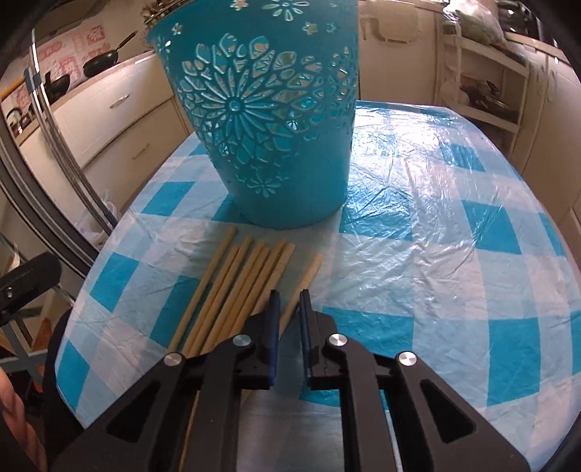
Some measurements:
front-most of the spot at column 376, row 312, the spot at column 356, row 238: the spot at column 376, row 312
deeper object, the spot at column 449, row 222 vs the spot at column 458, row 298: the spot at column 449, row 222
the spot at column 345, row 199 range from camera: 176mm
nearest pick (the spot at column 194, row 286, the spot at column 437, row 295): the spot at column 437, row 295
